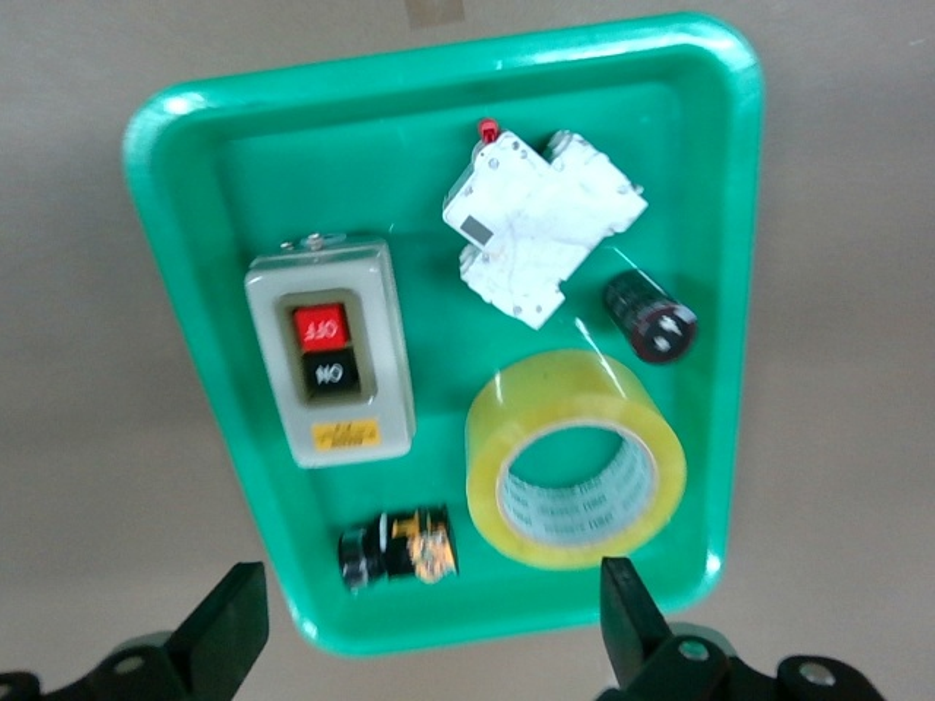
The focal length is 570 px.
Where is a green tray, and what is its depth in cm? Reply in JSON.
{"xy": [244, 164], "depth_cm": 25.7}
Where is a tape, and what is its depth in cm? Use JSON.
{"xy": [566, 526], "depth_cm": 31.9}
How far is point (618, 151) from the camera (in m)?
0.26
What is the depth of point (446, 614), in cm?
36.2
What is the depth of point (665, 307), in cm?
24.4
